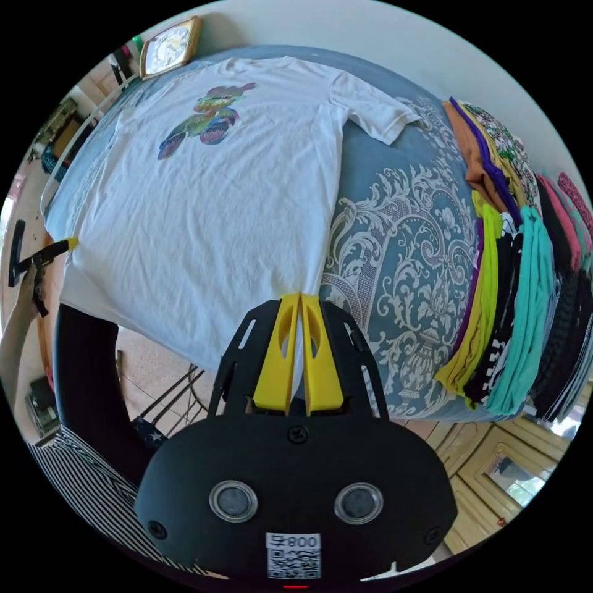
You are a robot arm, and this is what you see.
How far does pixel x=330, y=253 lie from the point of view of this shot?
The distance between the lens and pixel x=330, y=253 is 21.9 cm.
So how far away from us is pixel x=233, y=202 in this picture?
From the lens, pixel x=233, y=202 is about 20.9 cm away.
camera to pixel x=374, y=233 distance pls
The distance from the camera to pixel x=374, y=233 is 22.2 cm.
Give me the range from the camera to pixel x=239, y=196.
Pixel x=239, y=196 lies at roughly 20.9 cm from the camera.
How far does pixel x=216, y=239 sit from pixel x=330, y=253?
A string stretched from pixel x=330, y=253 to pixel x=216, y=239 would measure 15.3 cm.
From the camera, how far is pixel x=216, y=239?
The estimated depth of pixel x=216, y=239 from the camera is 20.7 cm.
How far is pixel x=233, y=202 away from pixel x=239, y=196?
Pixel x=239, y=196 lies at a distance from pixel x=233, y=202 of about 1.2 cm.
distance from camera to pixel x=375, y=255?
In this image, the depth of pixel x=375, y=255 is roughly 22.1 cm.
